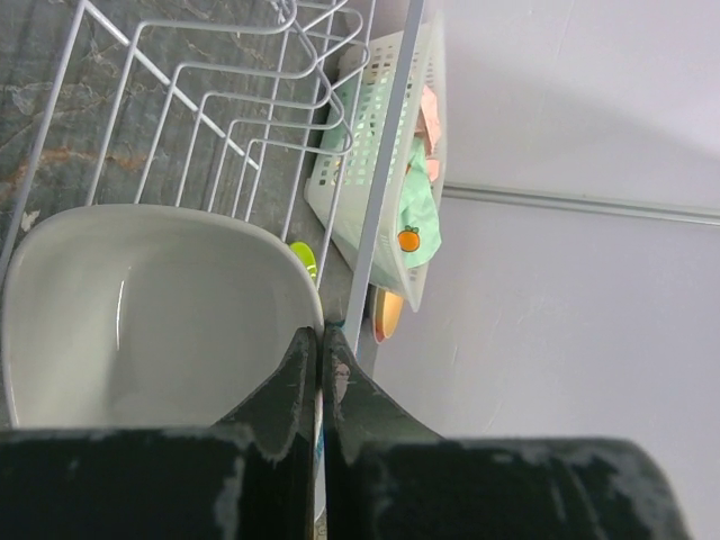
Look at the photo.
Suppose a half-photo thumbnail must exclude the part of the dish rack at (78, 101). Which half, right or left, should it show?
right
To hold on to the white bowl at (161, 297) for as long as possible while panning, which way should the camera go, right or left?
left
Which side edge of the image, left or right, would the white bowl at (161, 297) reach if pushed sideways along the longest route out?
right
